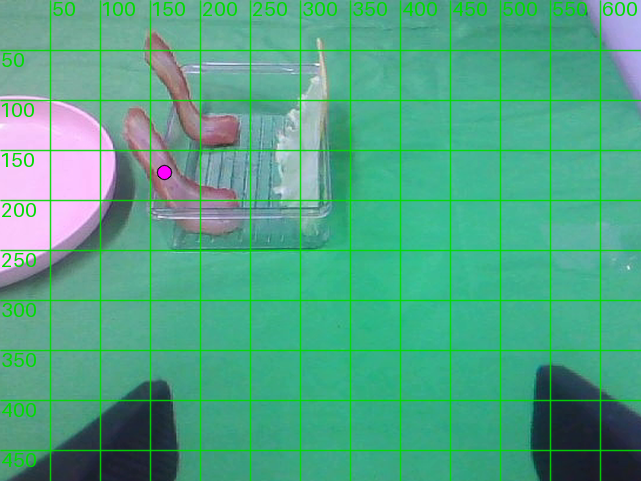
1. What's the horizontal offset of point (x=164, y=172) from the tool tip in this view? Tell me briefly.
About 5.1 inches left, I think.
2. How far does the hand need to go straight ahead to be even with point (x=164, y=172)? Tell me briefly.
Looks like 13.3 inches.
